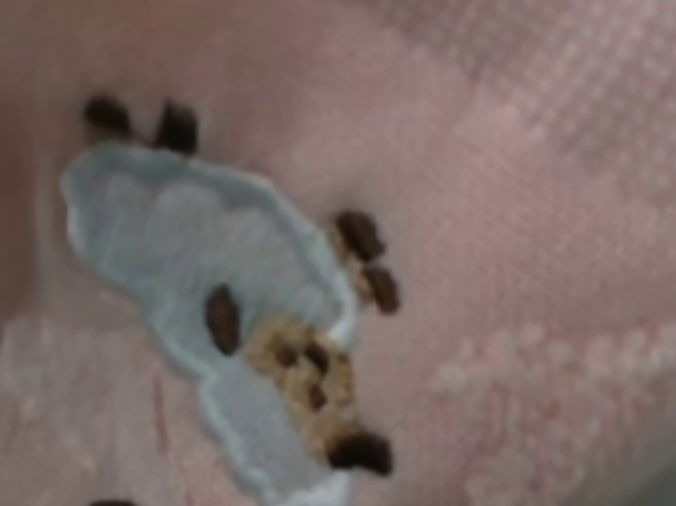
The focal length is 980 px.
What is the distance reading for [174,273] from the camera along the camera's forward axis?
8.7 cm

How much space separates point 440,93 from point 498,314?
17 mm

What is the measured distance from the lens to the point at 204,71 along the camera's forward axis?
8.2cm

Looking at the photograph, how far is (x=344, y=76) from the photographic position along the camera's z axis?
0.252 ft

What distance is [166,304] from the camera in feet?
0.290

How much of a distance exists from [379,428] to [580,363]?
0.016m

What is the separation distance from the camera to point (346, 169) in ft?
0.253

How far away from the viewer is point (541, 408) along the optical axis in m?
0.073

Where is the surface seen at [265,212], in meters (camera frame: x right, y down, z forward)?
(-0.006, -0.003, 0.081)

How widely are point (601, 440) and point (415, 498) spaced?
0.015m

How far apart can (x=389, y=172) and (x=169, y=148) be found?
0.068 ft

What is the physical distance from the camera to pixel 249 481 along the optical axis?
0.086 metres

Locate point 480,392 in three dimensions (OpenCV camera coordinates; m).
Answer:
(0.011, 0.010, 0.074)

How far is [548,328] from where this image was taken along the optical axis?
0.072 m

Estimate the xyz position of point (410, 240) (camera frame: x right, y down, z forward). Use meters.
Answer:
(0.005, -0.001, 0.075)

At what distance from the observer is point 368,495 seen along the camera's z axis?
7.9 cm
